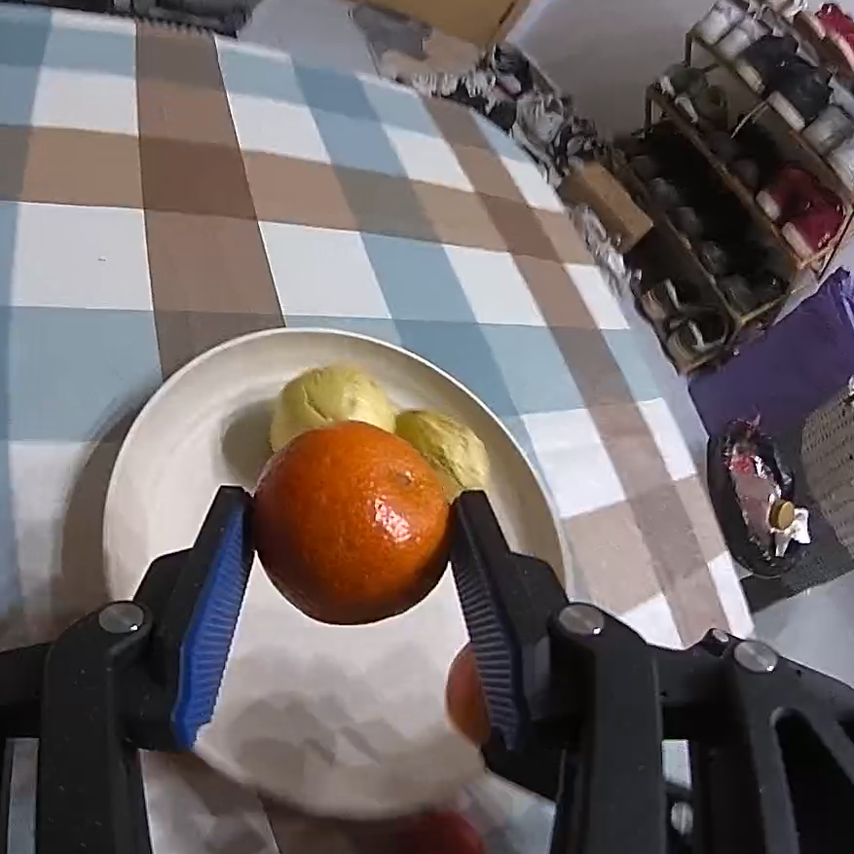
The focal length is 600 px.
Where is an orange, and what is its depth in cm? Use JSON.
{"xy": [347, 501], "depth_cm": 10.0}
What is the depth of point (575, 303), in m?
0.437
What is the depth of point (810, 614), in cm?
121.1
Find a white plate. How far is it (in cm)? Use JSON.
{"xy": [330, 721], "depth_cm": 19.0}
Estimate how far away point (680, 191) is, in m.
1.459
